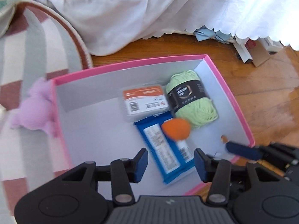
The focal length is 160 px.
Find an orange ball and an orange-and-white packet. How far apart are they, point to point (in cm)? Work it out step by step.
Orange ball: pixel (177, 129), depth ≈ 28.1 cm
Orange-and-white packet: pixel (144, 104), depth ≈ 28.8 cm
Gap across the image ≈ 7.4 cm
Depth gap = 28.8 - 28.1 = 0.7 cm
Distance = √(gap across the image² + depth gap²) = √(7.4² + 0.7²) = 7.4 cm
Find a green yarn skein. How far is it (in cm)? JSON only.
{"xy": [192, 100], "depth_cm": 29.2}
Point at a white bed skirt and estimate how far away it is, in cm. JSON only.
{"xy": [146, 11], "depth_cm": 25.9}
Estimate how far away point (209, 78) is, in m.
0.317
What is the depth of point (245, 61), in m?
0.539
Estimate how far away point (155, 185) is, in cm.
27.2
